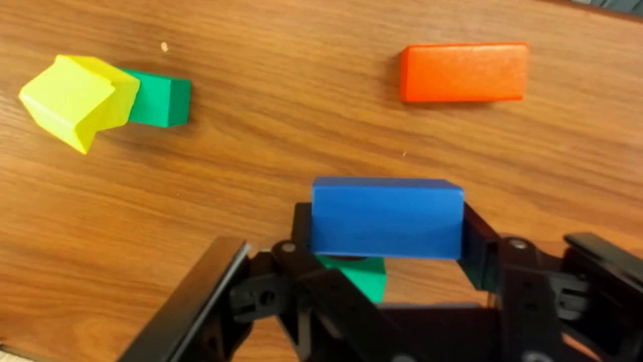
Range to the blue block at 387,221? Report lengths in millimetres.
about 152 mm
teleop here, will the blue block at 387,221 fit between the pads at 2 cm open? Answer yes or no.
no
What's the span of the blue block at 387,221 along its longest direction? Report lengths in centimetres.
about 6.0 cm
